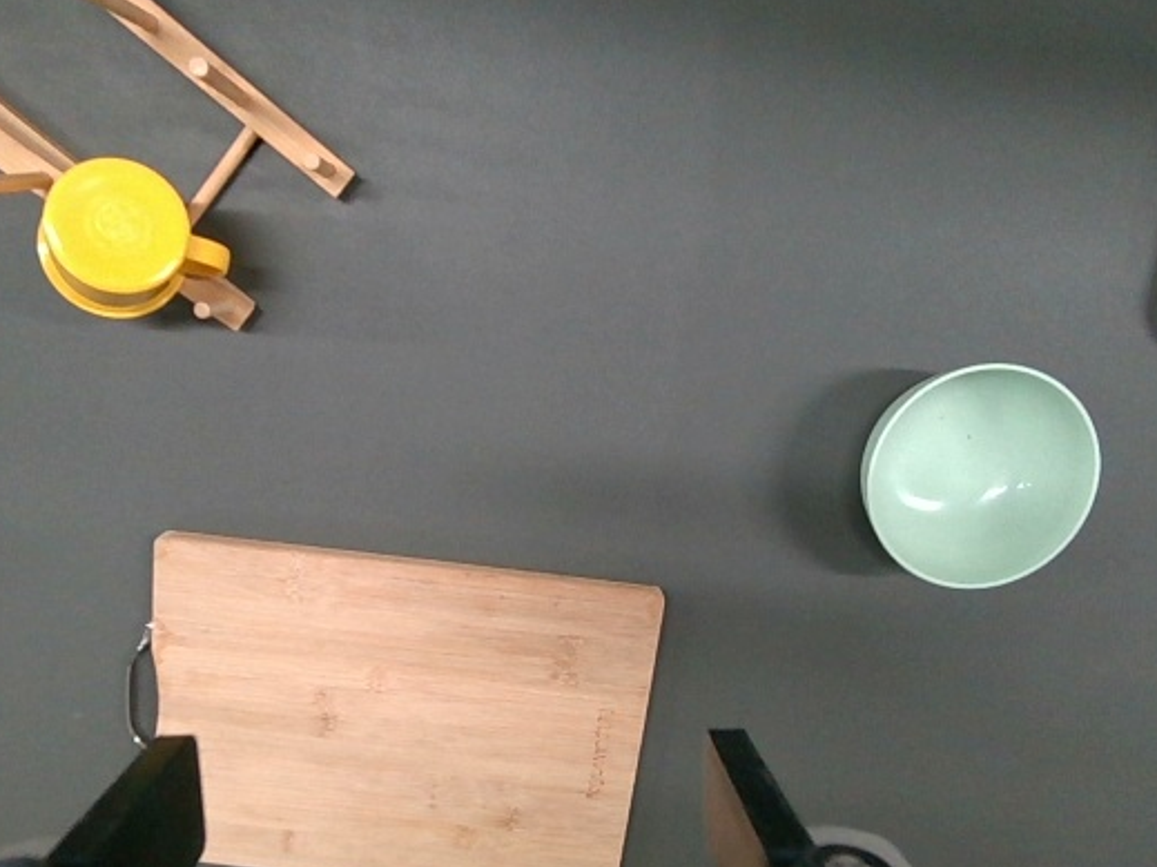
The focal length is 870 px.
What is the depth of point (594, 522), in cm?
56.2
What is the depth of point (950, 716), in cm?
58.8
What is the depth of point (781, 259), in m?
0.524
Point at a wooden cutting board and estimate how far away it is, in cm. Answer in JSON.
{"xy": [406, 721], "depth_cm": 58.0}
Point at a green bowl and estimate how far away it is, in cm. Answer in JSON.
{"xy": [982, 462], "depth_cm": 54.1}
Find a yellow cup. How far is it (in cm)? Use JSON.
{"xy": [119, 246], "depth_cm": 42.5}
